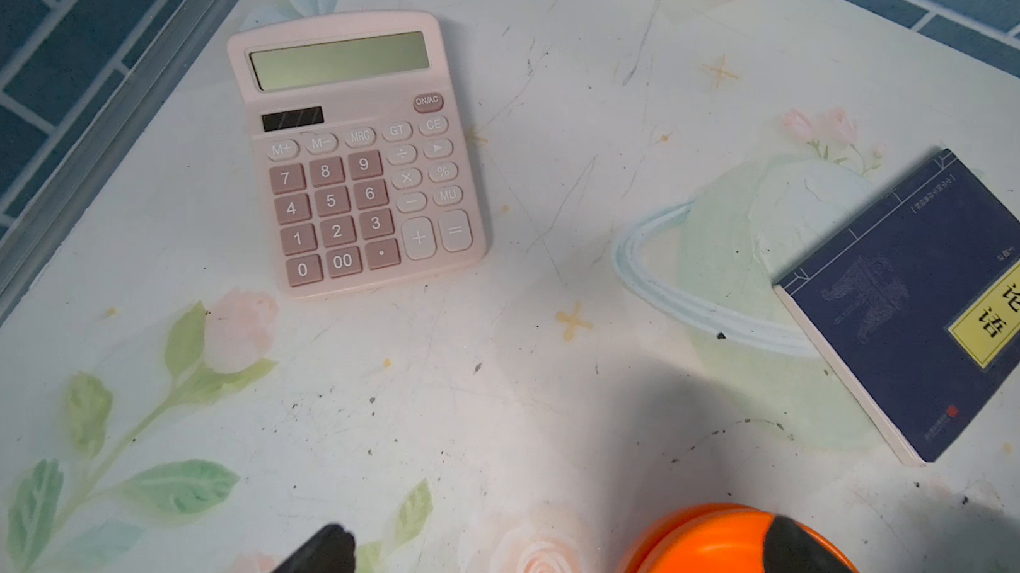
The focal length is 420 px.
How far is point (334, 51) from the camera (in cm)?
24.7
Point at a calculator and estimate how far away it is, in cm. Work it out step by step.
Location: (344, 80)
Opposite edges: (330, 14), (386, 283)
Size in pixels = √((386 - 330)² + (283 - 14)²) = 275 px
Real size ≈ 15.1 cm
Distance from the camera = focal length × real size / size in pixels = 420 × 15.1 / 275 = 23.1 cm
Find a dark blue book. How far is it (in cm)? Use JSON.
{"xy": [932, 293], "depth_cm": 28.3}
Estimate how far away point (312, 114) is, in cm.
24.4
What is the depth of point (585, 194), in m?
0.281
